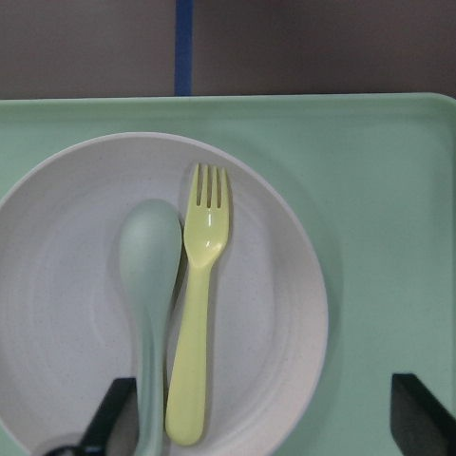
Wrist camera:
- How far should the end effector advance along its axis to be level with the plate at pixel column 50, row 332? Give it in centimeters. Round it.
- Along the tool axis, the plate at pixel column 50, row 332 sits beyond the tool tip by 10 cm.
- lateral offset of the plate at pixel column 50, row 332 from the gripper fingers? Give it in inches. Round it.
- To be in line with the plate at pixel column 50, row 332, the fingertips should slide 5 in to the left.
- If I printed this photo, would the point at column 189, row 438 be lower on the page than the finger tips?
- Yes.
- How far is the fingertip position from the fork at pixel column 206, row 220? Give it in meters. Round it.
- The distance separating the fork at pixel column 206, row 220 from the fingertips is 0.11 m.
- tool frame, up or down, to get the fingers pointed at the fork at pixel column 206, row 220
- For pointing at the fork at pixel column 206, row 220, the required vertical shift in the gripper's frame is up.
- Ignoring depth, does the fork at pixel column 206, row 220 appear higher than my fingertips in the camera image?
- Yes.
